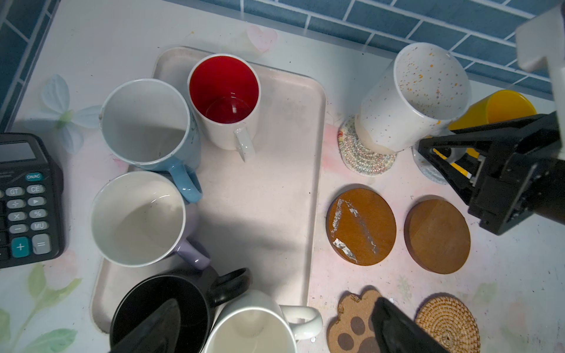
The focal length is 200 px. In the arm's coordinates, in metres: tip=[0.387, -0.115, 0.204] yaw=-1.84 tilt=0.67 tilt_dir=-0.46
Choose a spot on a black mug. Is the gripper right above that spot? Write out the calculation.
Black mug: pixel (131, 305)
Where the gripper would land: (252, 257)
Offset right in the picture ≈ -0.116 m
Offset up in the picture ≈ -0.029 m
Picture right, in the arm's axes = (cos(yaw), sin(yaw)) = (cos(-1.84), sin(-1.84)) = (-0.266, -0.964)
Picture up, in the arm's axes = (-sin(yaw), cos(yaw)) = (0.964, -0.266)
Move = offset right × picture right + offset up × picture up = -0.116 × (-0.266, -0.964) + (-0.029) × (0.964, -0.266) = (0.003, 0.120) m
New position = tip + move = (0.387, -0.115) + (0.003, 0.120) = (0.390, 0.005) m
Distance to move = √(0.003² + 0.120²) = 0.120 m
Lined up (within 0.02 m)? 0.120 ≥ 0.02, so no
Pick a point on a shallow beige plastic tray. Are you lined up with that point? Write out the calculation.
Shallow beige plastic tray: pixel (275, 199)
Where the gripper would land: (252, 257)
Offset right in the picture ≈ 0.032 m
Offset up in the picture ≈ 0.079 m
Picture right, in the arm's axes = (cos(yaw), sin(yaw)) = (cos(-1.84), sin(-1.84)) = (-0.266, -0.964)
Picture up, in the arm's axes = (-sin(yaw), cos(yaw)) = (0.964, -0.266)
Move = offset right × picture right + offset up × picture up = 0.032 × (-0.266, -0.964) + 0.079 × (0.964, -0.266) = (0.068, -0.052) m
New position = tip + move = (0.387, -0.115) + (0.068, -0.052) = (0.455, -0.167) m
Distance to move = √(0.068² + (-0.052)²) = 0.086 m
Lined up (within 0.02 m)? 0.086 ≥ 0.02, so no
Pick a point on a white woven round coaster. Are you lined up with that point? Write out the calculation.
White woven round coaster: pixel (363, 160)
Where the gripper would land: (252, 257)
Offset right in the picture ≈ 0.178 m
Offset up in the picture ≈ 0.140 m
Picture right, in the arm's axes = (cos(yaw), sin(yaw)) = (cos(-1.84), sin(-1.84)) = (-0.266, -0.964)
Picture up, in the arm's axes = (-sin(yaw), cos(yaw)) = (0.964, -0.266)
Move = offset right × picture right + offset up × picture up = 0.178 × (-0.266, -0.964) + 0.140 × (0.964, -0.266) = (0.088, -0.209) m
New position = tip + move = (0.387, -0.115) + (0.088, -0.209) = (0.475, -0.324) m
Distance to move = √(0.088² + (-0.209)²) = 0.227 m
Lined up (within 0.02 m)? 0.227 ≥ 0.02, so no
